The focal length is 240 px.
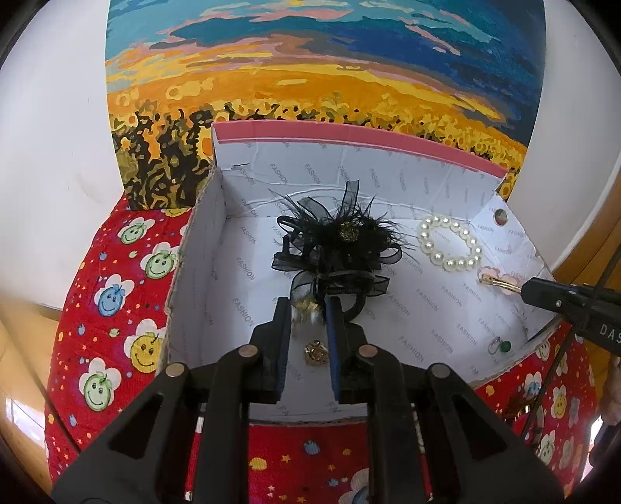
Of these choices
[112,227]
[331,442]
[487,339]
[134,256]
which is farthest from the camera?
[112,227]

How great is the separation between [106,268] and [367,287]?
21.1 centimetres

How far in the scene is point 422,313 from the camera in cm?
15.4

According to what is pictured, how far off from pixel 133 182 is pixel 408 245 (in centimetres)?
27.0

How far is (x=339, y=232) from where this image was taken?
0.14m

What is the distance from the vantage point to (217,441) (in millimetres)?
39

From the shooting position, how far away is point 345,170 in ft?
0.59

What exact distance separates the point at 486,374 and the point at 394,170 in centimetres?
18.0

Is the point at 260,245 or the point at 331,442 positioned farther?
the point at 260,245

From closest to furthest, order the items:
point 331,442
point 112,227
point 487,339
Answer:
point 331,442 < point 487,339 < point 112,227

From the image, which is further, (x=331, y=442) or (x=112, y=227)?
(x=112, y=227)

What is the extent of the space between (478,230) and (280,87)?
0.25 metres

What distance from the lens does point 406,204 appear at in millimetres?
213

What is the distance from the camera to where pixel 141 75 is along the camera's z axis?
0.401 feet

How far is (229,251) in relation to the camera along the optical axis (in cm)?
17.7

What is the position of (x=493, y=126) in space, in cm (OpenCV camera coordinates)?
(21.3, -13.8, 18.2)

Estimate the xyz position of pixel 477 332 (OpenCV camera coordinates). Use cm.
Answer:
(13.5, 6.7, 14.3)

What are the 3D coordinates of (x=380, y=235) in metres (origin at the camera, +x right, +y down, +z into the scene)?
(0.049, -0.008, 0.152)

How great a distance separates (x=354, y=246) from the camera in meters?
0.14

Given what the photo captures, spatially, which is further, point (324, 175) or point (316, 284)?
point (324, 175)

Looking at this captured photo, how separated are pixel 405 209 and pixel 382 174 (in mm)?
52

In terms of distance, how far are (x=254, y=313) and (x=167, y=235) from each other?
0.372ft

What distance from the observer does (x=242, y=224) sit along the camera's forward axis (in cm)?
19.8
